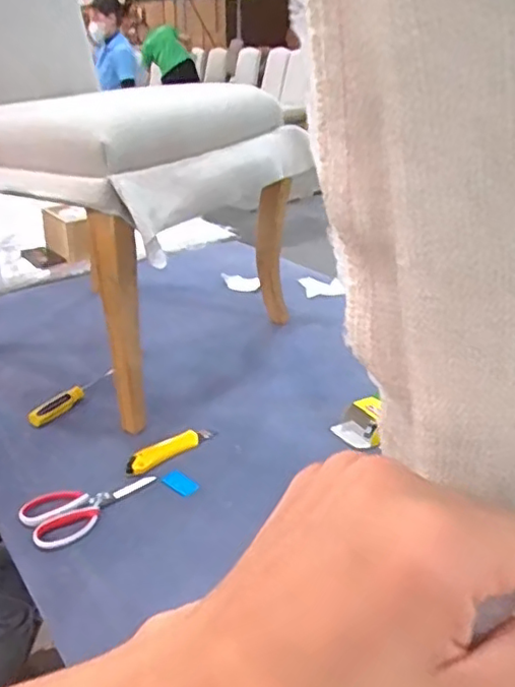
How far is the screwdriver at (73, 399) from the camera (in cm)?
114.6
